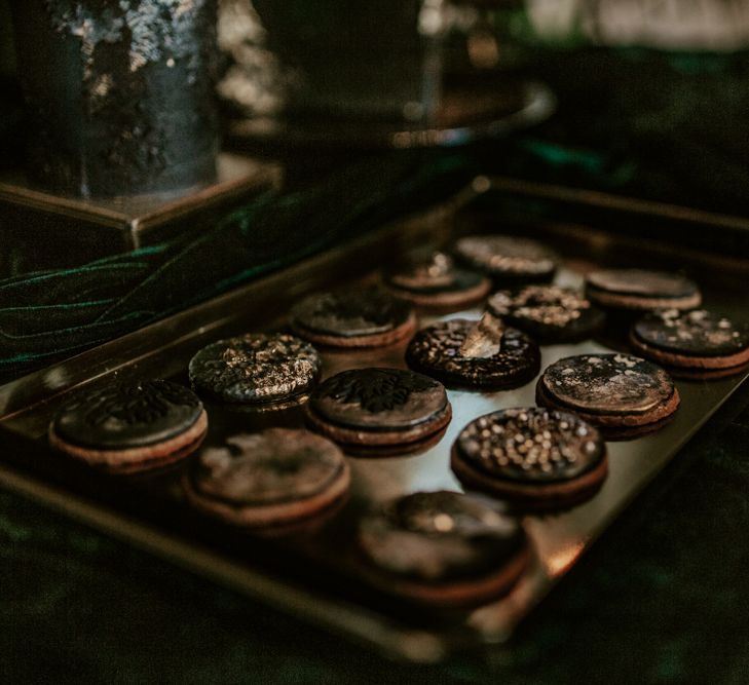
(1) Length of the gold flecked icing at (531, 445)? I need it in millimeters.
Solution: About 61 mm.
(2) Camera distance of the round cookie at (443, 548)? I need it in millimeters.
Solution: That's 518 mm.
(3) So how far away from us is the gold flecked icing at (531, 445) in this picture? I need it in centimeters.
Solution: Its depth is about 59.0 cm.
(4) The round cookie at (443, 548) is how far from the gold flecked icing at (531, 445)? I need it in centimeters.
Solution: Close to 8.9 cm.
